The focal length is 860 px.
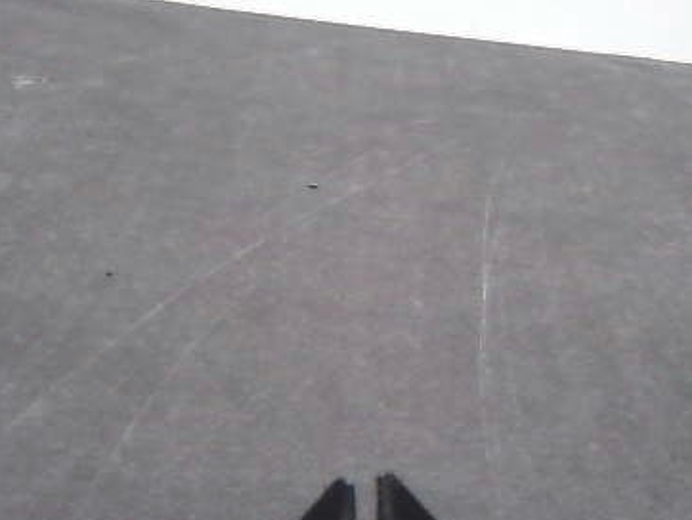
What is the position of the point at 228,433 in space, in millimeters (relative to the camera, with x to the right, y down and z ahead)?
(-40, 58, 290)

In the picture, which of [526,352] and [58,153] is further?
[58,153]

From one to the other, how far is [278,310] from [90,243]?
9.1 cm

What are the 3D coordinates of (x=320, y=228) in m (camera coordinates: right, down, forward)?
(-0.012, -0.015, 0.417)

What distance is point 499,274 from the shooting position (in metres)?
0.402

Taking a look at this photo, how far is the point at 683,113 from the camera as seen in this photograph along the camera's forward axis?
62.4 centimetres

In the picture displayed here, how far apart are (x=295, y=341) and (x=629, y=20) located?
19.00 inches

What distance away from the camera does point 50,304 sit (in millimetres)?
339

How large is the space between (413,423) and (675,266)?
194 mm

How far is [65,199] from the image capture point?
0.410 m

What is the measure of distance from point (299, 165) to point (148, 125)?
0.297 feet

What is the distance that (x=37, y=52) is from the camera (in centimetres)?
56.2

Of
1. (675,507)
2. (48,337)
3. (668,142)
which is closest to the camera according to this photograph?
(675,507)

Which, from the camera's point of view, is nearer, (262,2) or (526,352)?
(526,352)

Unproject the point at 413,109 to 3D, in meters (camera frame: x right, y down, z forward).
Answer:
(0.044, -0.097, 0.564)

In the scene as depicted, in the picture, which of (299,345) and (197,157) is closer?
(299,345)

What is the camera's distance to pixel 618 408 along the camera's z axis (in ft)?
1.073

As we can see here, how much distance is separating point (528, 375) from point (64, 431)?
173 millimetres

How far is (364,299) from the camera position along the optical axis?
36.9cm

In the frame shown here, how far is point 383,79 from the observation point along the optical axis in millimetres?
607

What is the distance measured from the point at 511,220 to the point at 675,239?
88 millimetres

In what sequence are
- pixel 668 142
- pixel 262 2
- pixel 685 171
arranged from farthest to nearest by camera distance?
pixel 262 2 > pixel 668 142 > pixel 685 171

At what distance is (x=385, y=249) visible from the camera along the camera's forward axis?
16.06 inches
